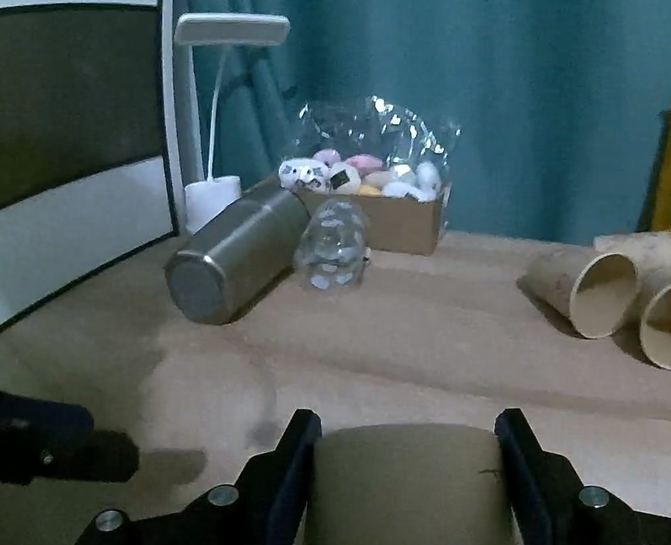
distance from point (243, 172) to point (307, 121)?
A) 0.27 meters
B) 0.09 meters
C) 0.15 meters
C
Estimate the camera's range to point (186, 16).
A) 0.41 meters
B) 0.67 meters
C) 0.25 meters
A
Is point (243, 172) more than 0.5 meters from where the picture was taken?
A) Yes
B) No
A
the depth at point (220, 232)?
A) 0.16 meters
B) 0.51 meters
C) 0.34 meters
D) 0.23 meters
C
